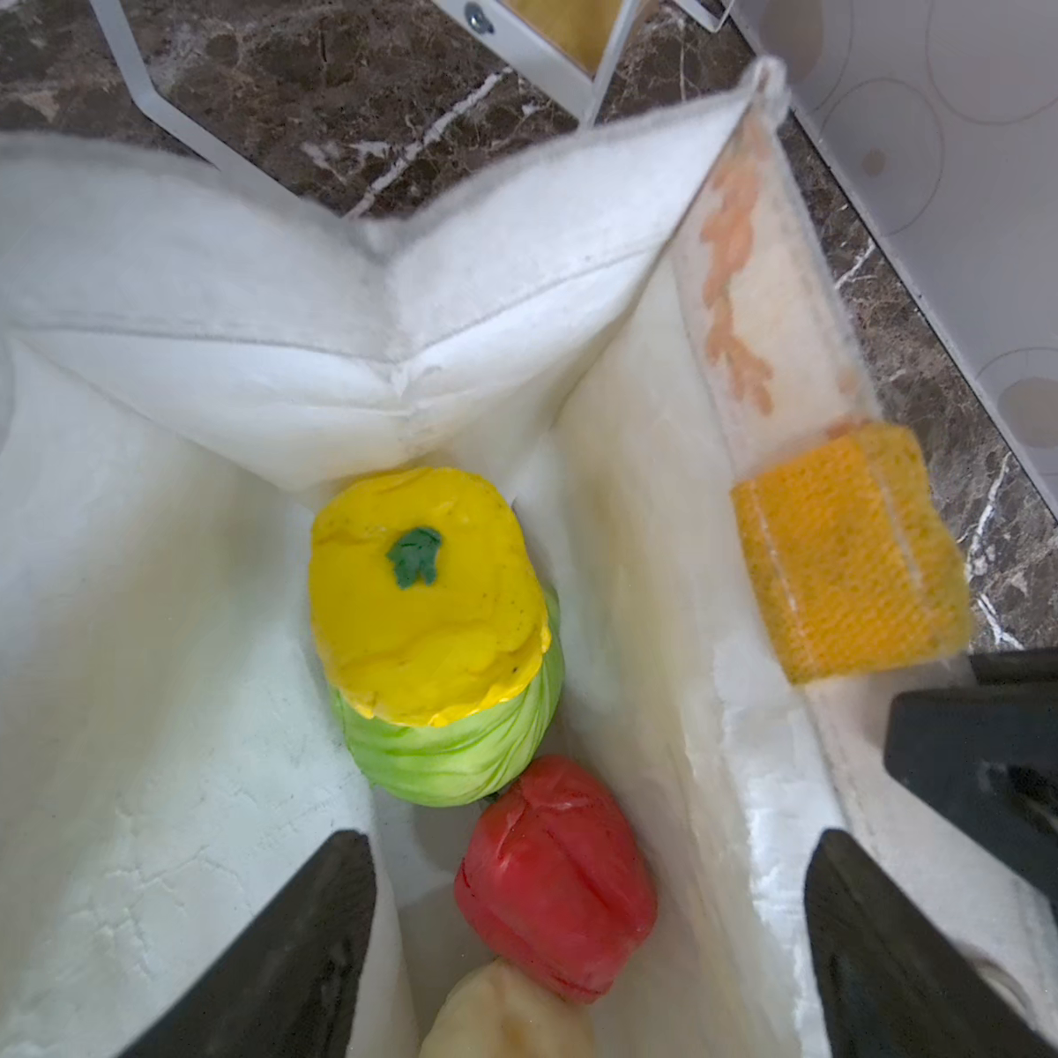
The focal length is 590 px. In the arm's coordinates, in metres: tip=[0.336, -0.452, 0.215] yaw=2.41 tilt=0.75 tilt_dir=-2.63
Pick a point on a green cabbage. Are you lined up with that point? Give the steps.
Green cabbage: pixel (433, 765)
Where the gripper would land if lowered vertically: (485, 775)
Error right in the picture ≈ -0.017 m
Error up in the picture ≈ 0.004 m
Picture right, in the arm's axes = (cos(yaw), sin(yaw)) = (cos(2.41), sin(2.41)) = (-0.744, 0.668)
Picture up, in the arm's axes = (-sin(yaw), cos(yaw)) = (-0.668, -0.744)
Move = error right * picture right + error up * picture up = -0.017 * (-0.744, 0.668) + 0.004 * (-0.668, -0.744) = (0.010, -0.014) m
New position = tip + move = (0.336, -0.452) + (0.010, -0.014) = (0.346, -0.466) m
Length of the move = sqrt(0.010^2 + (-0.014)^2) = 0.017 m
Lined up (within 0.02 m)? 0.017 < 0.02, so yes
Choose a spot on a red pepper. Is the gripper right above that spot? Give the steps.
Red pepper: pixel (556, 901)
Where the gripper would land if lowered vertically: (485, 775)
Error right in the picture ≈ 0.028 m
Error up in the picture ≈ -0.042 m
Picture right, in the arm's axes = (cos(yaw), sin(yaw)) = (cos(2.41), sin(2.41)) = (-0.744, 0.668)
Picture up, in the arm's axes = (-sin(yaw), cos(yaw)) = (-0.668, -0.744)
Move = error right * picture right + error up * picture up = 0.028 * (-0.744, 0.668) + (-0.042) * (-0.668, -0.744) = (0.007, 0.050) m
New position = tip + move = (0.336, -0.452) + (0.007, 0.050) = (0.343, -0.402) m
Length of the move = sqrt(0.007^2 + 0.050^2) = 0.050 m
Lined up (within 0.02 m)? 0.050 >= 0.02, so no
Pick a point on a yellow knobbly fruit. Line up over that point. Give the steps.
Yellow knobbly fruit: pixel (433, 637)
Where the gripper would land if lowered vertically: (485, 775)
Error right in the picture ≈ -0.023 m
Error up in the picture ≈ 0.037 m
Picture right, in the arm's axes = (cos(yaw), sin(yaw)) = (cos(2.41), sin(2.41)) = (-0.744, 0.668)
Picture up, in the arm's axes = (-sin(yaw), cos(yaw)) = (-0.668, -0.744)
Move = error right * picture right + error up * picture up = -0.023 * (-0.744, 0.668) + 0.037 * (-0.668, -0.744) = (-0.008, -0.043) m
New position = tip + move = (0.336, -0.452) + (-0.008, -0.043) = (0.328, -0.495) m
Length of the move = sqrt((-0.008)^2 + (-0.043)^2) = 0.044 m
Already lined up (within 0.02 m)? 0.044 >= 0.02, so no
